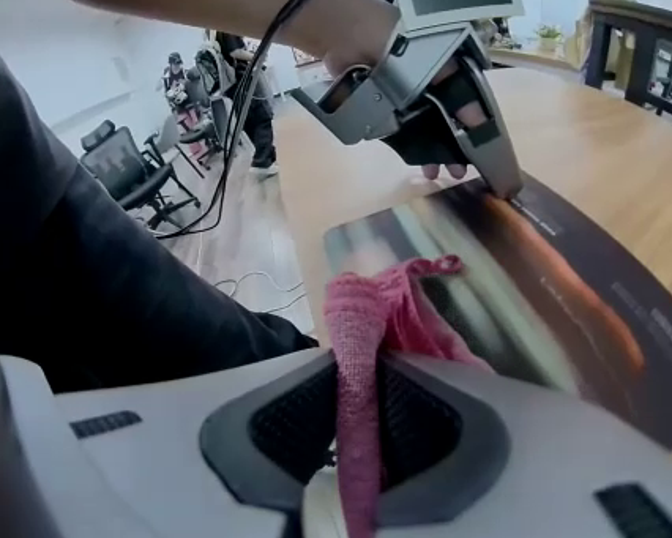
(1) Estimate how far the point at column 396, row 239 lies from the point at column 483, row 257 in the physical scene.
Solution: 61 mm
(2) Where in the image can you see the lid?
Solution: No lid in this image
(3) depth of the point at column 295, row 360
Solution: 98 mm
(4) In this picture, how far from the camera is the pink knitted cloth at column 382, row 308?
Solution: 107 mm
